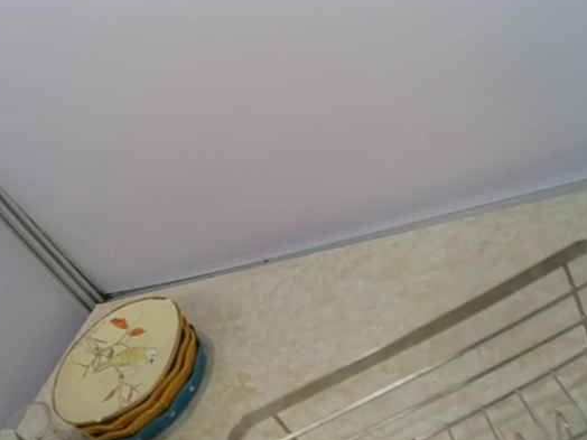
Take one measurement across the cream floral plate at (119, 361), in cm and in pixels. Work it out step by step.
True span ~ 19.7 cm
Opposite edges: (55, 411), (180, 314)
Span in pixels = sqrt((180 - 55)**2 + (411 - 314)**2) = 158 px
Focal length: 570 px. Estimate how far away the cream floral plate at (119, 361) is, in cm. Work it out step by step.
Depth = focal length * true span / span in pixels = 570 * 19.7 / 158 = 71.1 cm
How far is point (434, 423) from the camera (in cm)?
45.9
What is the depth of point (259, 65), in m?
0.629
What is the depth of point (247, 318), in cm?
72.4
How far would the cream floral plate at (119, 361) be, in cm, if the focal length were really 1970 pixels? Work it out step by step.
Depth = focal length * true span / span in pixels = 1970 * 19.7 / 158 = 245.6 cm
